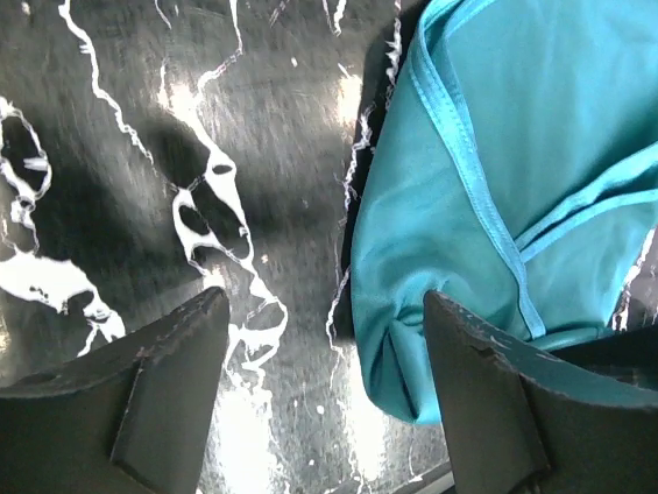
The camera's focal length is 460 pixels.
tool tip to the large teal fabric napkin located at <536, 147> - 0.146 metres
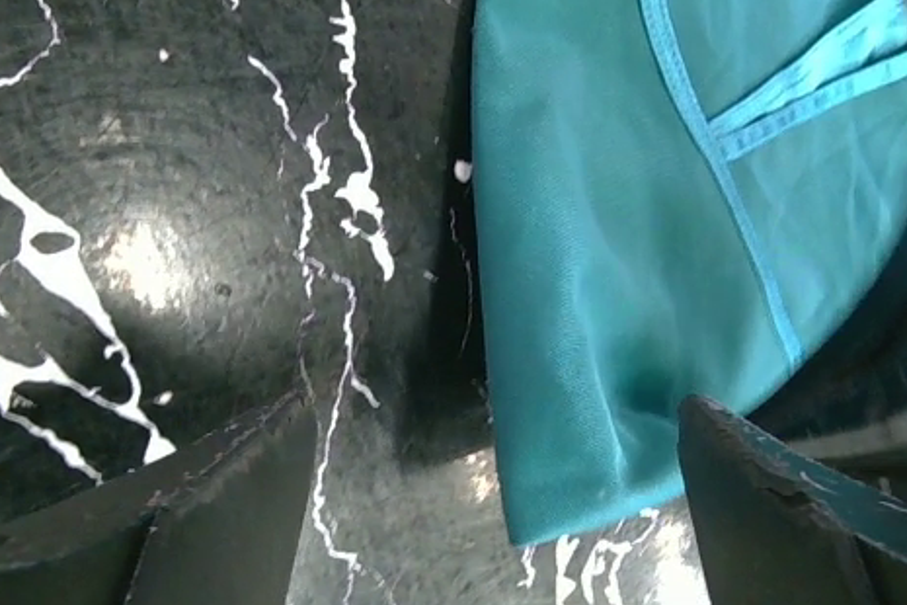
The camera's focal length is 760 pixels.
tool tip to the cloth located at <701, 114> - 0.144 metres
